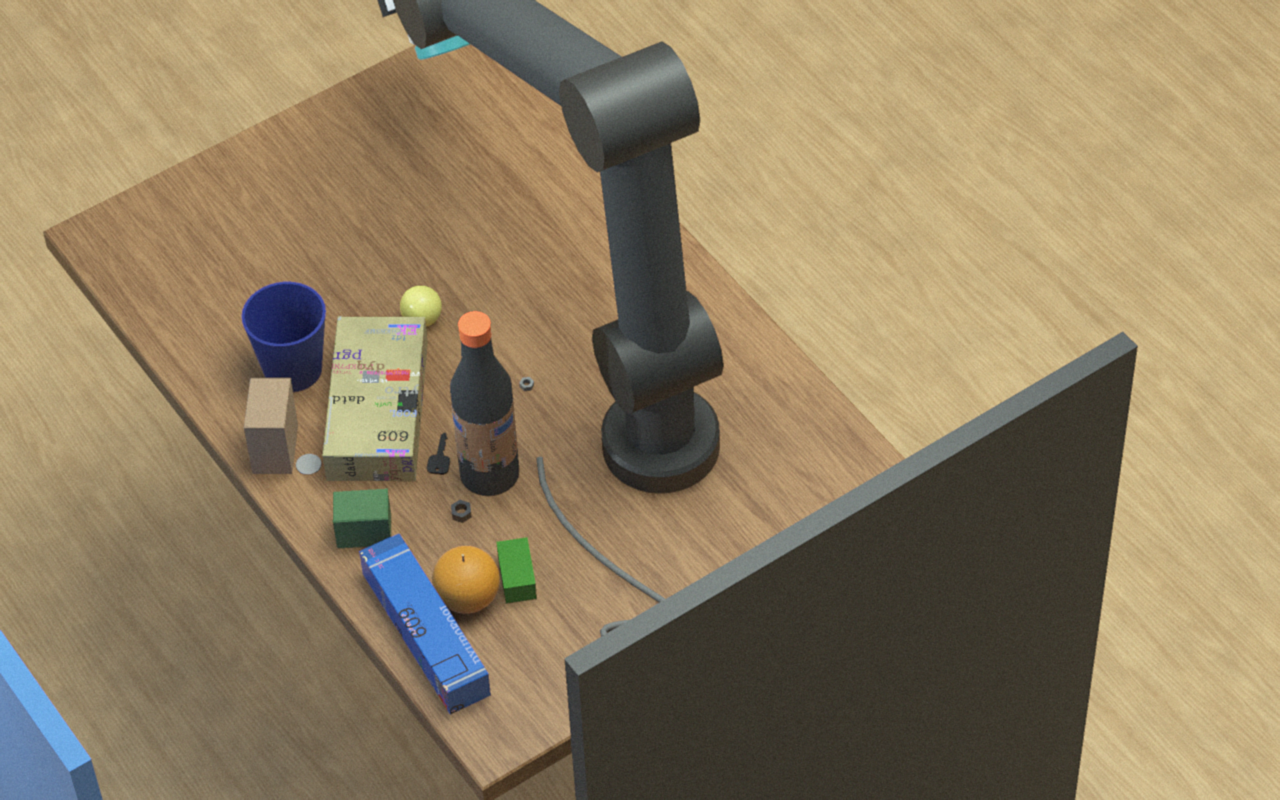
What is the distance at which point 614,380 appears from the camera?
3253 mm

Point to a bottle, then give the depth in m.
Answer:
(483, 412), 3.243 m

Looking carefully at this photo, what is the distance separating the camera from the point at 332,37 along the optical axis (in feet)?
15.305

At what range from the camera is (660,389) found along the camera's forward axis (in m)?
3.226

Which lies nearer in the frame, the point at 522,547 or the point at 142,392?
the point at 522,547

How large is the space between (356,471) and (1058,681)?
720 mm

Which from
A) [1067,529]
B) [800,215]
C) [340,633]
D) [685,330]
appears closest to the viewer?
[1067,529]

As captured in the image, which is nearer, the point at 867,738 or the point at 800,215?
the point at 867,738

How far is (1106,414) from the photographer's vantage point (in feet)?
9.564

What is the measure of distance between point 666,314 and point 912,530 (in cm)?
43.7

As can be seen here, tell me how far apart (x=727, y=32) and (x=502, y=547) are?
154.1cm

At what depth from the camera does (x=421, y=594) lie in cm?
322.8

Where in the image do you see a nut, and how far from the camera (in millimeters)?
[461,506], 3334 millimeters

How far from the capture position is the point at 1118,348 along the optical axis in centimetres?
286.5

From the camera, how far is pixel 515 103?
3.680m

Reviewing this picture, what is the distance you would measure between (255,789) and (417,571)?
75.8 cm

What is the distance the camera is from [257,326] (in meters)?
3.421

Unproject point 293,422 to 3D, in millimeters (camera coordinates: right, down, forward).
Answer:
(-346, 22, 3375)

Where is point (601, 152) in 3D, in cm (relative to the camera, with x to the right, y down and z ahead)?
(-3.4, -22.0, 300.4)
